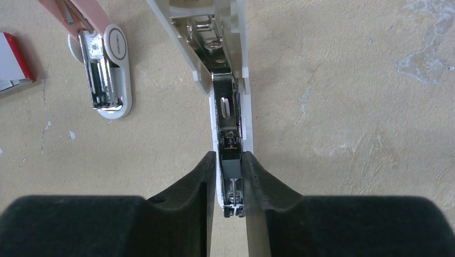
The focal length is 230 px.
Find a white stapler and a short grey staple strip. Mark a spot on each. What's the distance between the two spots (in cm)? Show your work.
White stapler: pixel (227, 102), depth ≈ 13.4 cm
Short grey staple strip: pixel (230, 166), depth ≈ 14.9 cm
Gap in the image plane ≈ 3.9 cm
Depth gap = 14.9 - 13.4 = 1.5 cm
Total distance = √(gap in the image plane² + depth gap²) = √(3.9² + 1.5²) = 4.2 cm
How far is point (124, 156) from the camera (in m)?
0.191
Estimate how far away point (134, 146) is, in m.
0.188
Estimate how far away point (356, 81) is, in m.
0.163
